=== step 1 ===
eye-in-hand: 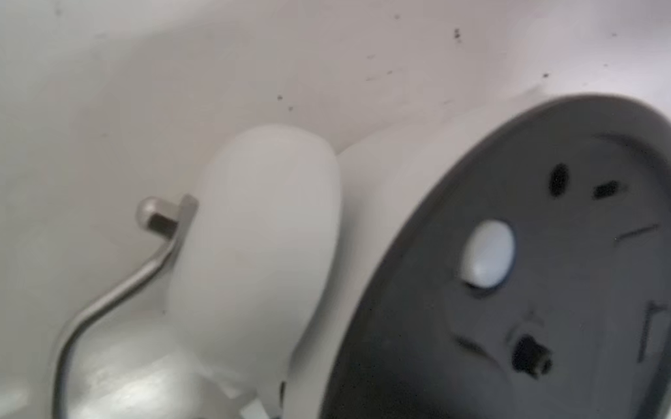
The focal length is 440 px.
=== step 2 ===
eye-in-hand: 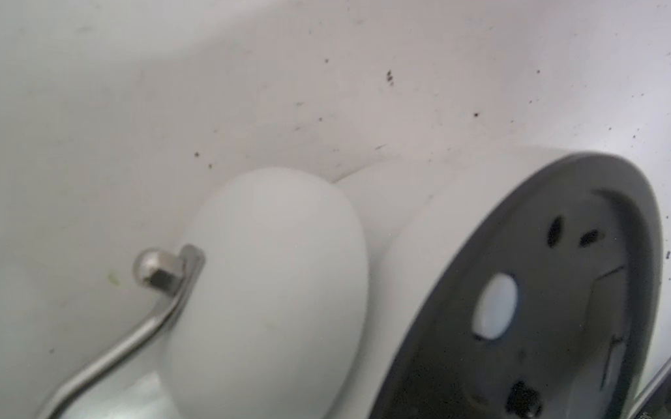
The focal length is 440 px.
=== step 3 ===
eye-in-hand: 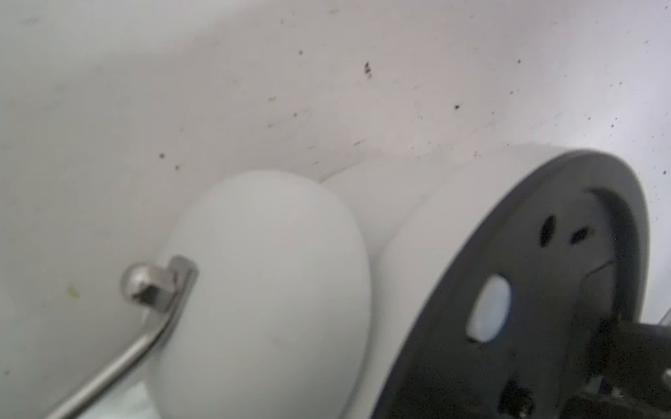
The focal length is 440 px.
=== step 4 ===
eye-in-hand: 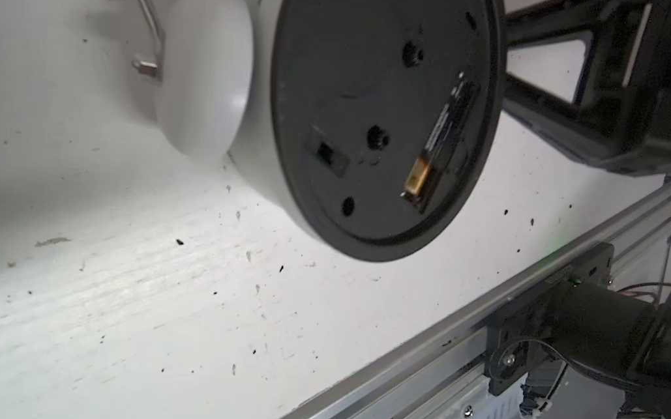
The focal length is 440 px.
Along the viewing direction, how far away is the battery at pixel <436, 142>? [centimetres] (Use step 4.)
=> 17.1
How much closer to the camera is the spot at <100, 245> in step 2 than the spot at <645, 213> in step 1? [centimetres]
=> 2.2
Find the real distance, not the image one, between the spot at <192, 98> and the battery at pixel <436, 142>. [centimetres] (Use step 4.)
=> 9.4
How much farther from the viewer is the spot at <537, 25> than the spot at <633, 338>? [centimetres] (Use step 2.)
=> 3.8
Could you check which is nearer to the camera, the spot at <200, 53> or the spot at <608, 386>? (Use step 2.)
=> spot at <200, 53>
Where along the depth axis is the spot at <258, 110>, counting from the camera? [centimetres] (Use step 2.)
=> 10.0
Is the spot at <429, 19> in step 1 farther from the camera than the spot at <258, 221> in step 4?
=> No.
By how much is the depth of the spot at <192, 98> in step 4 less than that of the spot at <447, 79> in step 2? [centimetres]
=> 2.4
